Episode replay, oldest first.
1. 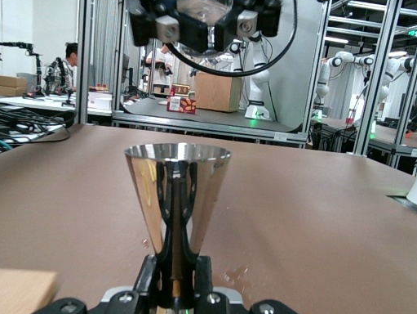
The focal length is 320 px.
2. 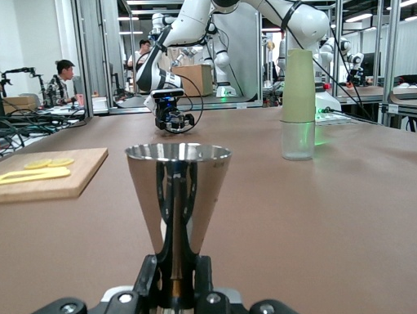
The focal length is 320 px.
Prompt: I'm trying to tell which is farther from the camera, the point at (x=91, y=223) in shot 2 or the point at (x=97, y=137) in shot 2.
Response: point at (x=97, y=137) in shot 2

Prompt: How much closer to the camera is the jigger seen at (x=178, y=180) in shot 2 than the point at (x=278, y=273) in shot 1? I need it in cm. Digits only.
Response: 25.3

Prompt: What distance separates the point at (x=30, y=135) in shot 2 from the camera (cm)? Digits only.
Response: 123.0

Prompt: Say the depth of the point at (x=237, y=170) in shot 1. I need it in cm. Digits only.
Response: 84.2

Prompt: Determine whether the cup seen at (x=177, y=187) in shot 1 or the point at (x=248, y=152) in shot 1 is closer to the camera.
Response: cup seen at (x=177, y=187) in shot 1

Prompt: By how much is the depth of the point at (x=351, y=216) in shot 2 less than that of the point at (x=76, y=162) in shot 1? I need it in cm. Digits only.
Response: 30.1

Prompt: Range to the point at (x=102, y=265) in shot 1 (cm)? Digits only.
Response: 34.1

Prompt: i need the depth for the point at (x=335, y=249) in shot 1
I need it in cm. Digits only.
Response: 46.0

